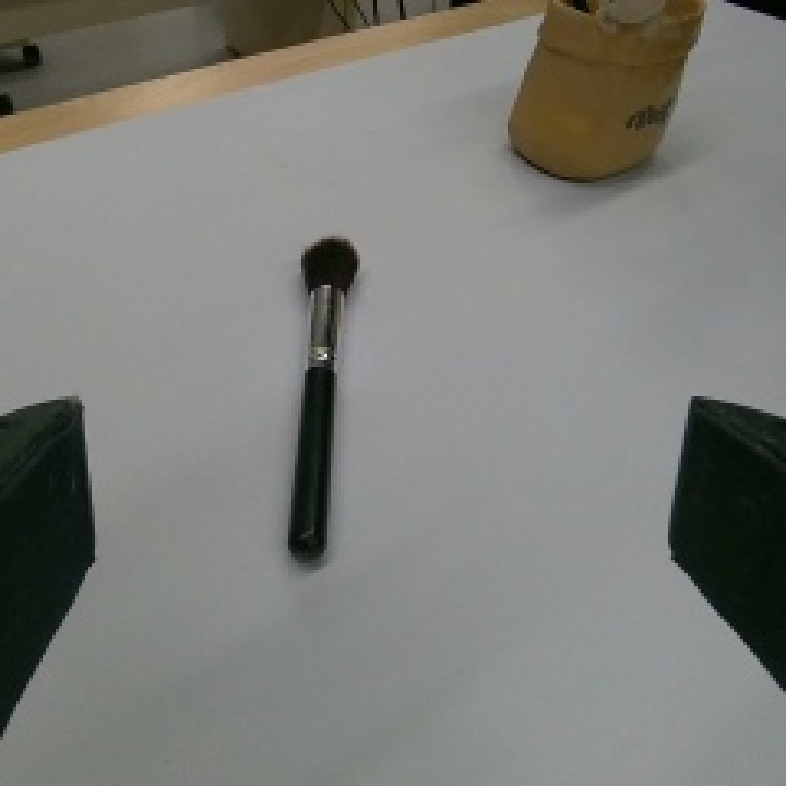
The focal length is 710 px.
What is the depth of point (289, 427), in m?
0.249
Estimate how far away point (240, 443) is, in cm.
24.4
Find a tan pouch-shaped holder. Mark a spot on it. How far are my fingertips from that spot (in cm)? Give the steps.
Where the fingertips would meet: at (373, 432), depth ≈ 11.2 cm
Tan pouch-shaped holder: at (600, 90), depth ≈ 33.6 cm
Ahead = object depth - fingertip depth = 33.6 - 11.2 = 22.4 cm
Right of the fingertips ≈ 13.0 cm
Down from the fingertips ≈ -15.0 cm
Total distance = √(ahead² + right² + down²) = √(22.4² + 13.0² + (-15.0)²) = 29.9 cm
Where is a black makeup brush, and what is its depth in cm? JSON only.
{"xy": [329, 260], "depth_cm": 29.3}
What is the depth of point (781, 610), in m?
0.076
